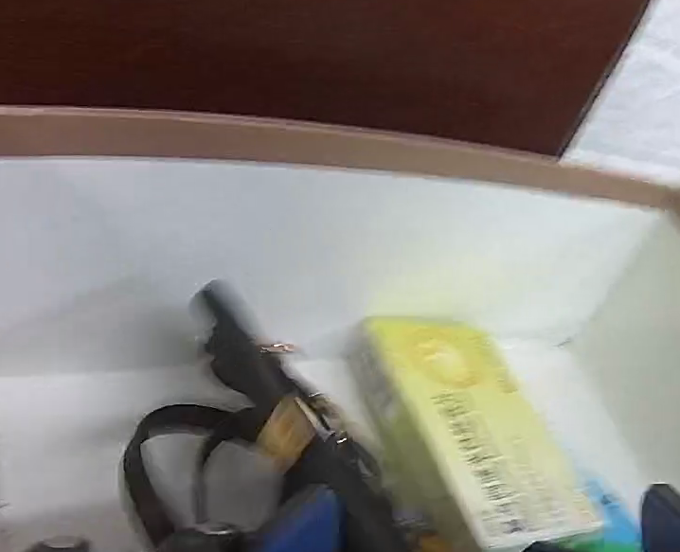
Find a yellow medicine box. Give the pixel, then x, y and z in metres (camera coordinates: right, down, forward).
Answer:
(471,422), at (0.053, 0.060, 0.278)

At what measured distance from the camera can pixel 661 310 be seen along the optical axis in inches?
13.33

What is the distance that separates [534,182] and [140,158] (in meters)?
0.16

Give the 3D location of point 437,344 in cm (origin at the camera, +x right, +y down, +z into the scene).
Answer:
(4.4, 3.1, 31.5)

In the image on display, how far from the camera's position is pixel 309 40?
242 millimetres

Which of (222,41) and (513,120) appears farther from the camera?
(513,120)

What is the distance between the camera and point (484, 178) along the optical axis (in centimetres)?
27.6

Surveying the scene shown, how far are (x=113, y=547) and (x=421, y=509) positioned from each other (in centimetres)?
11.9

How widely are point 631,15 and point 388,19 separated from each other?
114mm

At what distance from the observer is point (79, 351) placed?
0.861 feet

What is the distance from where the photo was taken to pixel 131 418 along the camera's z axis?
0.865 feet

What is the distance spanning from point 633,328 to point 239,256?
0.722 ft

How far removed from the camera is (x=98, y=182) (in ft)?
0.70

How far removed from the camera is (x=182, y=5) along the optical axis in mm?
216

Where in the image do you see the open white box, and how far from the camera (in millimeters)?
(329, 148), 238 millimeters

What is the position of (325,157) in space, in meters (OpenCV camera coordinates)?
(-0.006, -0.041, 0.241)

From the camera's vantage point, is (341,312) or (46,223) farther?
(341,312)

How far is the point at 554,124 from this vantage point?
31.0 centimetres

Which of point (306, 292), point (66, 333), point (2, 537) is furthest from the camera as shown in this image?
point (306, 292)
